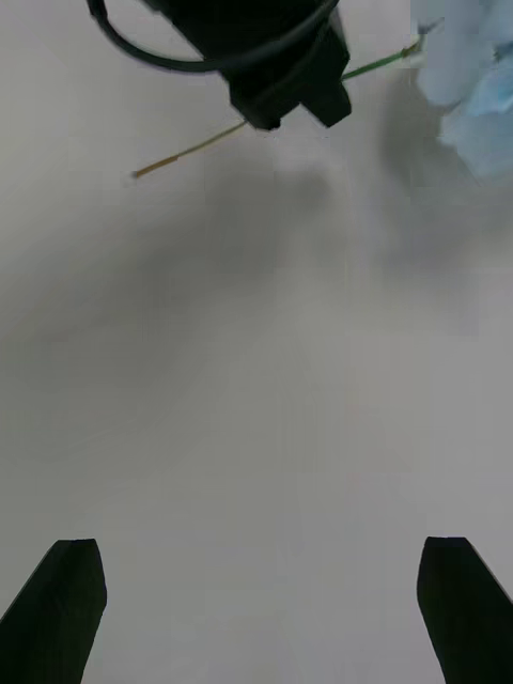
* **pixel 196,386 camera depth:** 298 mm.
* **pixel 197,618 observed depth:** 256 mm.
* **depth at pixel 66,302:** 332 mm.
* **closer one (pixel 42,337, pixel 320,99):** Pixel 320,99.
